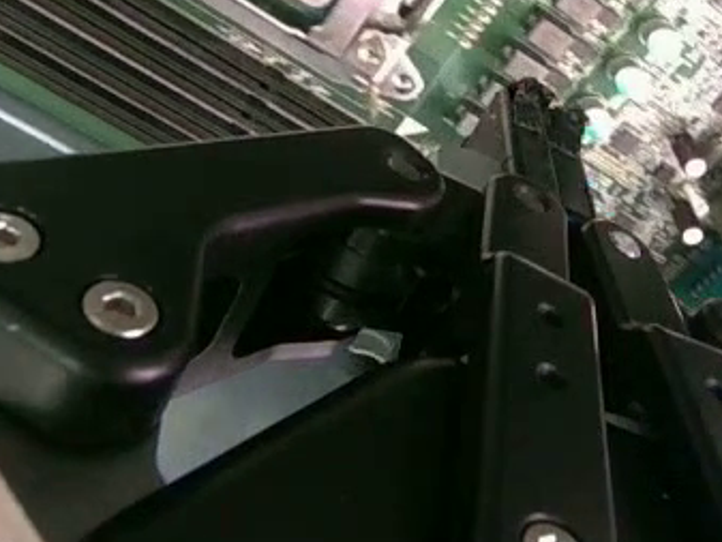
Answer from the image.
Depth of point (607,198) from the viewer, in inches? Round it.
approx. 9 inches
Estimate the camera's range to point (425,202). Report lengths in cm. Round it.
approx. 11 centimeters
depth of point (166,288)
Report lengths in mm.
approx. 80 millimeters
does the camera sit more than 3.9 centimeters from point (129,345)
yes
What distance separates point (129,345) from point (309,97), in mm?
approx. 157 millimeters
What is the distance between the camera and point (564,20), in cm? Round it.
approx. 20 centimeters
